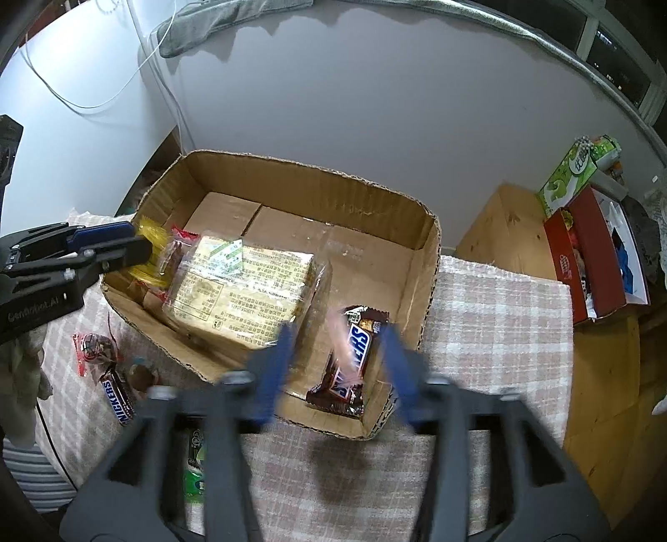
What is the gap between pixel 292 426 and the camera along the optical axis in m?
0.174

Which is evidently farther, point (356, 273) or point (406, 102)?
point (406, 102)

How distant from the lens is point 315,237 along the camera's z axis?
239mm

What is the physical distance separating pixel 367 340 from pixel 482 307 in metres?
0.120

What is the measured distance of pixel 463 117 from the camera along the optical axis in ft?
1.522

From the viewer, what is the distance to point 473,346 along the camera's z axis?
19.5 centimetres

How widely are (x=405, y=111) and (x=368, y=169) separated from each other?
8.47 inches

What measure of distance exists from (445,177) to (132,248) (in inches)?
28.33

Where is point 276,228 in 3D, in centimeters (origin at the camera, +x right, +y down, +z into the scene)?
(-5.7, -3.4, 24.6)

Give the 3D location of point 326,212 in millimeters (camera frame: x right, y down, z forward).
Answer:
(-7, -47, 233)

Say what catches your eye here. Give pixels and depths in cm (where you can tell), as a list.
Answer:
- green packet [196,475]
- pink packet [342,346]: 17.5 cm
- red box [584,267]
- large bread pack [242,288]: 17.8 cm
- round brown sweet [142,375]: 17.5 cm
- red-wrapped sweet [94,346]

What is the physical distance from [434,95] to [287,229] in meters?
0.461

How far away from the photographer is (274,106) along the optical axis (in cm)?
53.1

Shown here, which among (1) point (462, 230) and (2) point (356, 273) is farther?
(1) point (462, 230)

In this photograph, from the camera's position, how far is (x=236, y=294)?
175 mm

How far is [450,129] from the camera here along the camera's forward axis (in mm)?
503

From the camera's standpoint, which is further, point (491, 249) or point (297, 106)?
point (491, 249)

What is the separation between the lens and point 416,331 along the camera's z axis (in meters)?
0.148
